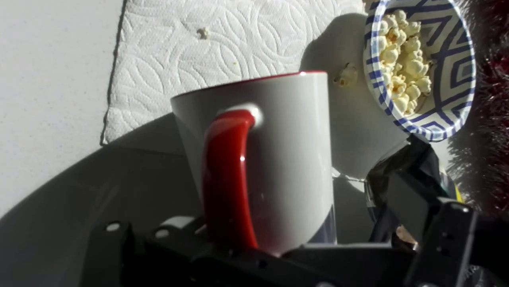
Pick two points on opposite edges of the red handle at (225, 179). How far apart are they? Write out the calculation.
Actual size ~ 1.5 cm
Edges: (202, 179), (246, 179)
Apparent size = 246 - 202 = 44 px
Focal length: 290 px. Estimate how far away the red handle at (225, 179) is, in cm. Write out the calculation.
Distance from the camera = focal length * actual size / apparent size = 290 * 1.5 / 44 = 9.9 cm
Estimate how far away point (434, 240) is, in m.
0.088
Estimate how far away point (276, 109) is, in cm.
11.6
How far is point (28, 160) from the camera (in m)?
0.161
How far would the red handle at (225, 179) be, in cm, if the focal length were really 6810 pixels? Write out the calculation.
Distance from the camera = focal length * actual size / apparent size = 6810 * 1.5 / 44 = 232.2 cm
